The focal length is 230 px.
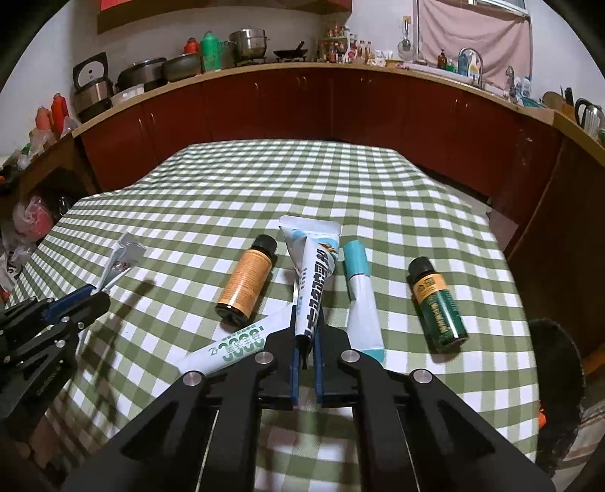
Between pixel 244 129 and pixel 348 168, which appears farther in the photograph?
pixel 244 129

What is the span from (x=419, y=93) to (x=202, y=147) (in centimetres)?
145.0

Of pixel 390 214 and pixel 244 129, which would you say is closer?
pixel 390 214

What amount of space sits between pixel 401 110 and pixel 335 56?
35.01 inches

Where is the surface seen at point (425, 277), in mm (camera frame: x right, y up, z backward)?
(82, -16, -144)

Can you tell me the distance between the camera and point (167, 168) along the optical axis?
39.1 cm

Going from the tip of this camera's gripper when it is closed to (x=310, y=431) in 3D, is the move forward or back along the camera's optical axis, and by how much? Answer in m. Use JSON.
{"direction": "back", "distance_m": 0.029}

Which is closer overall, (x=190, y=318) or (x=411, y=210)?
(x=190, y=318)

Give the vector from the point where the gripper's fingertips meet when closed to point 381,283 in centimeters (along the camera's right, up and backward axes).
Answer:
(5.4, 1.6, -3.5)

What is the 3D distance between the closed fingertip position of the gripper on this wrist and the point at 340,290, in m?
0.045

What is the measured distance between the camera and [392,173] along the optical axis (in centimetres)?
30.7

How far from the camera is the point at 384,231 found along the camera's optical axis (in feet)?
0.671

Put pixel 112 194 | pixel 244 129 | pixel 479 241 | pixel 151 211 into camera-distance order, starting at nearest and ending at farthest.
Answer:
pixel 479 241
pixel 151 211
pixel 112 194
pixel 244 129

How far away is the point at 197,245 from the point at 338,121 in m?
1.905

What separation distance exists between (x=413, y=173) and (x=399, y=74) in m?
1.471

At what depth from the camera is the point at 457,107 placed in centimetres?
101.6

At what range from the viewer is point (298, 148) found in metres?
0.410

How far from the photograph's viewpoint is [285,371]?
73 mm

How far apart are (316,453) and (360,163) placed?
14.68 inches

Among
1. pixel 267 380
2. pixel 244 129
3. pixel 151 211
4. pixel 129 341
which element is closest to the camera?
pixel 267 380

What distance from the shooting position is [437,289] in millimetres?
134

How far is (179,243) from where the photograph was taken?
0.211m

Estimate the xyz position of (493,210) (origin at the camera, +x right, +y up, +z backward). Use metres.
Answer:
(1.235, 0.294, -1.148)

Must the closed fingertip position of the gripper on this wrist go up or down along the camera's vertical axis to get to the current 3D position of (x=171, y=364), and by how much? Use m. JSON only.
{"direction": "down", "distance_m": 0.039}

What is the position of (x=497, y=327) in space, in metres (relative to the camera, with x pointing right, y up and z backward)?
(0.146, -0.055, -0.126)

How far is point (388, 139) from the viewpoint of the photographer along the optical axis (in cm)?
154.0

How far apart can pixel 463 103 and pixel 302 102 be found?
1125 mm
